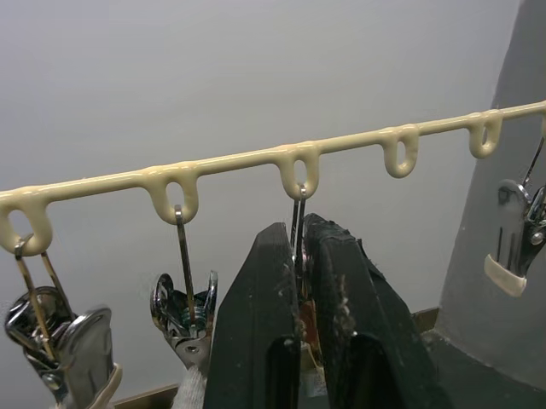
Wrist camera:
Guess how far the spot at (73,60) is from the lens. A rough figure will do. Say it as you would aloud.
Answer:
Fifty-three centimetres
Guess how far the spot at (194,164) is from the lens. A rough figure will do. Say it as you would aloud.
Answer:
Eleven centimetres
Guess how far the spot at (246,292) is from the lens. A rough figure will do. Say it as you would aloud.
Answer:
Seven centimetres
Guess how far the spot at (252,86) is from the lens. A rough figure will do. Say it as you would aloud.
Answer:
Sixty-three centimetres
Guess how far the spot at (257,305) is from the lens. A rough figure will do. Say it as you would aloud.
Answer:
Six centimetres
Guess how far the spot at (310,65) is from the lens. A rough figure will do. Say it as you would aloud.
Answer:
Sixty-five centimetres
